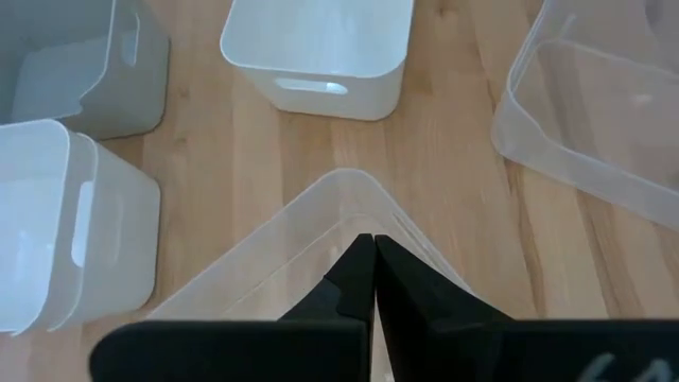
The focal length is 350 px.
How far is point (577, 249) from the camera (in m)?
0.256
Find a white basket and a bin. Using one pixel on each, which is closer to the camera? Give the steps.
White basket: at (316, 49), depth ≈ 33.4 cm
Bin: at (586, 123), depth ≈ 27.9 cm
Depths: 27.9 < 33.4
Closer to the camera: bin
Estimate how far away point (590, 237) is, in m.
0.257
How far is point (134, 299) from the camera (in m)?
0.277
